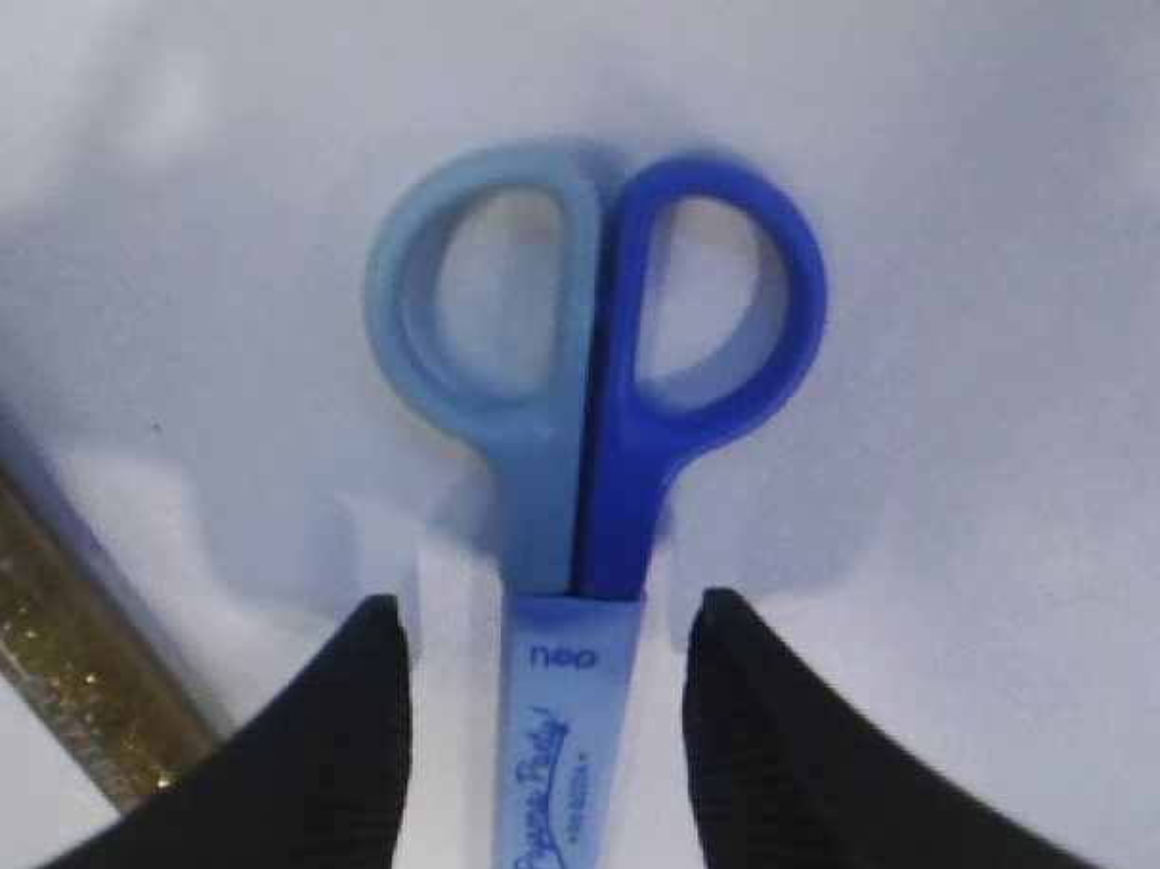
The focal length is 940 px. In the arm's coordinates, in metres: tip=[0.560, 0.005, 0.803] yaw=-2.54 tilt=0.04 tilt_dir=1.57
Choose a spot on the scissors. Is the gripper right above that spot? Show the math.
Scissors: pixel (576, 552)
Where the gripper would land: (543, 619)
Offset right in the picture: about 0.004 m
Offset up in the picture: about 0.009 m
Picture right, in the arm's axes = (cos(yaw), sin(yaw)) = (cos(-2.54), sin(-2.54)) = (-0.824, -0.566)
Picture up, in the arm's axes = (-sin(yaw), cos(yaw)) = (0.566, -0.824)
Move = offset right * picture right + offset up * picture up = 0.004 * (-0.824, -0.566) + 0.009 * (0.566, -0.824) = (0.002, -0.010) m
Goal = tip + move = (0.560, 0.005) + (0.002, -0.010) = (0.562, -0.005) m
Distance to move = sqrt(0.002^2 + (-0.010)^2) = 0.010 m
Lined up (within 0.02 m)? 0.010 < 0.02, so yes
